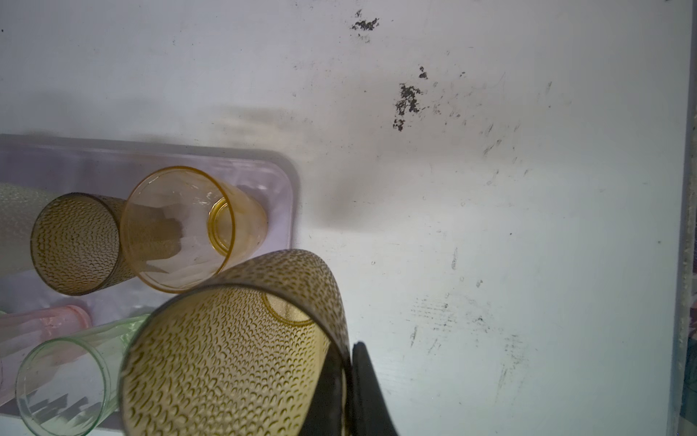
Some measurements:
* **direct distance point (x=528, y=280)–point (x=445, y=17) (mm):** 270
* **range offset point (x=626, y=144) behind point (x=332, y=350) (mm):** 161
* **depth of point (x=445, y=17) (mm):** 259
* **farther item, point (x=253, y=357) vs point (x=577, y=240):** point (x=577, y=240)
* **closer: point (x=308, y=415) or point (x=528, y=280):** point (x=308, y=415)
